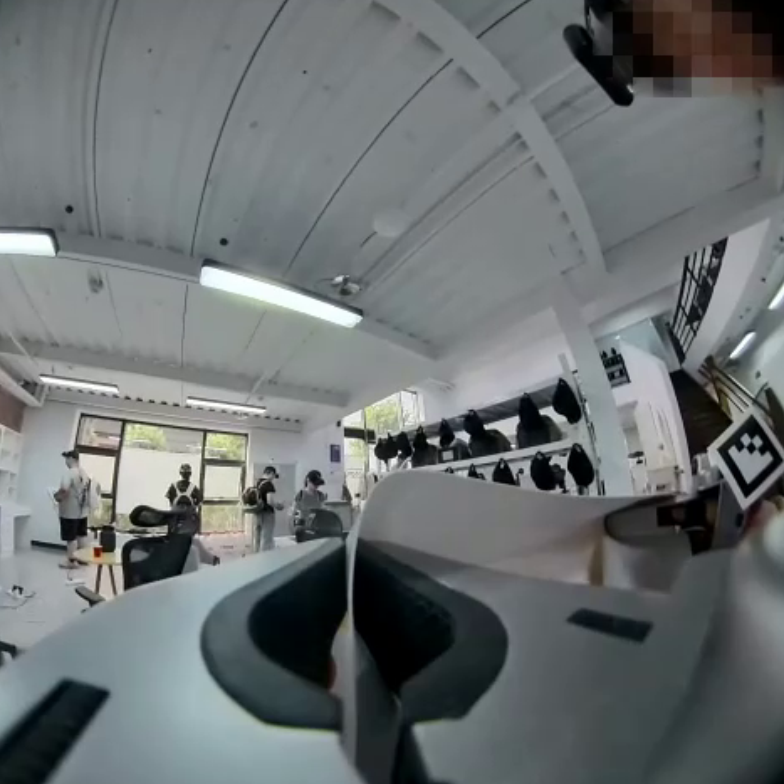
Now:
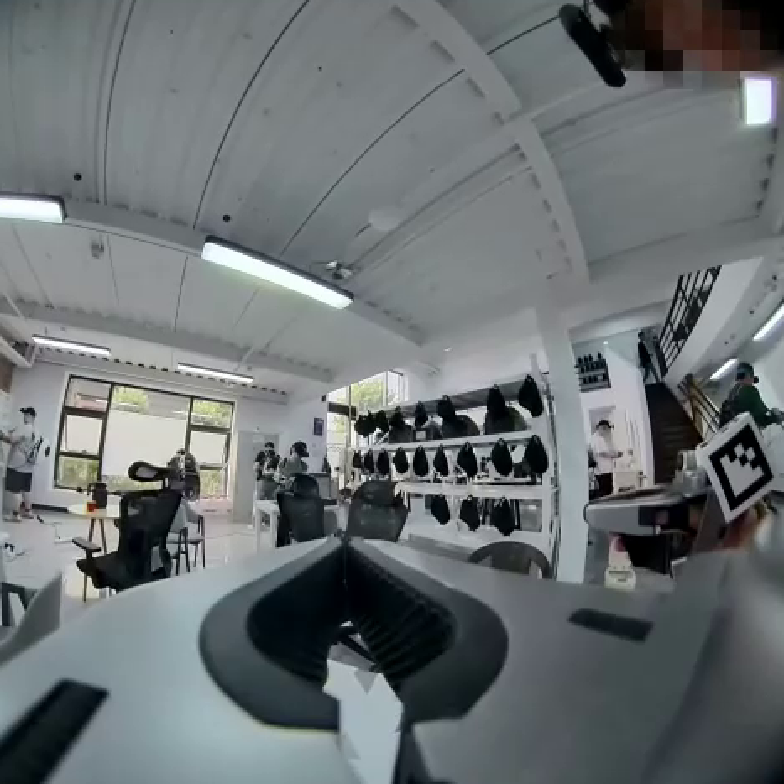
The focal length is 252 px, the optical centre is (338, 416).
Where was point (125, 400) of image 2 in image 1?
[138, 437]
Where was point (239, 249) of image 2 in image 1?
[239, 272]
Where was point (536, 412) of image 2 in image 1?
[574, 417]
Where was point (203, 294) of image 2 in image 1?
[208, 324]
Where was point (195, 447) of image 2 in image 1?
[210, 482]
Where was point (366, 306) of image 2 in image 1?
[376, 323]
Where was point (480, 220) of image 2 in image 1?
[489, 219]
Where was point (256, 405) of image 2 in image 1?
[270, 435]
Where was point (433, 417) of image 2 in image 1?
[460, 434]
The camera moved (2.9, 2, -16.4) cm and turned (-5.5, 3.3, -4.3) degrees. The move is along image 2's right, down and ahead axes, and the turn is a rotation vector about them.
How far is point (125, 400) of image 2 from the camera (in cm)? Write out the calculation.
Same point in image 1: (138, 437)
Lens distortion: too large to triangulate
Depth by eye ≈ 364.9 cm
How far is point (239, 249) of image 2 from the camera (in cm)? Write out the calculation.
Same point in image 1: (239, 272)
Lens distortion: too large to triangulate
Depth by eye ≈ 137.0 cm
